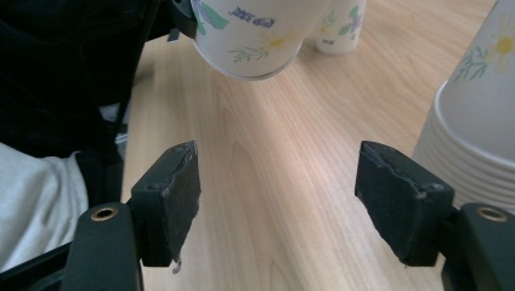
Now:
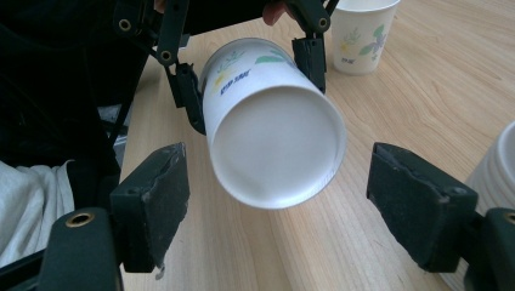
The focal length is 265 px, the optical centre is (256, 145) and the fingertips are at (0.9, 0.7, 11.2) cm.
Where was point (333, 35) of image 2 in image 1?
[313, 19]
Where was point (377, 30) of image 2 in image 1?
[352, 11]
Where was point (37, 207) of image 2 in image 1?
[53, 190]
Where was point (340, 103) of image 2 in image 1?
[323, 82]
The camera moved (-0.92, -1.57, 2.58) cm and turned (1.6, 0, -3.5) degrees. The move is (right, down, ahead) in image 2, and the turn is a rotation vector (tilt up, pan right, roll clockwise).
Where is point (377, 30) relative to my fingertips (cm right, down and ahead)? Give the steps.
Match in image 1: (352, 11)
Lens distortion: small
With the camera's turn undone = (352, 11) rotated by (-1.6, 0, 3.5) degrees = (358, 26)
Parallax in x = 358 - 377 = -19 px
Pixels from centre = 358 - 256 = 102 px
Depth = (focal length × move right - pixels from centre × move ahead) / parallax = (265 × (-0.92) - 102 × 2.58) / (-19) = (-243.8 - 263.16) / (-19) = -506.96 / (-19) = 26.7 cm
Right of the camera = (x - centre x) × depth / focal length = (377 - 256) × 26.7 / 265 = 12.2 cm
Down from the camera = (y - centre y) × depth / focal length = (30 - 145) × 26.7 / 265 = -11.6 cm
Offset = (right, down, depth) - fingertips = (12.2, -11.6, 26.7) - (0.9, 0.7, 11.2) = (11.3, -12.3, 15.5) cm
Between the fingers? no
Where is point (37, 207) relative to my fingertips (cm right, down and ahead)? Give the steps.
Match in image 1: (53, 190)
Lens distortion: small
With the camera's turn undone = (53, 190) rotated by (-1.6, 0, 3.5) degrees = (49, 185)
Parallax in y = 185 - 207 = -22 px
Pixels from centre = 185 - 145 = 40 px
Depth = (focal length × move down - pixels from centre × move ahead) / parallax = (265 × (-1.57) - 40 × 2.58) / (-22) = (-416.05 - 103.2) / (-22) = -519.25 / (-22) = 23.6 cm
Right of the camera ≈ -19.8 cm
Down from the camera ≈ 5.7 cm
Offset = (right, down, depth) - fingertips = (-19.8, 5.7, 23.6) - (0.9, 0.7, 11.2) = (-20.7, 5.0, 12.4) cm
Between the fingers? no
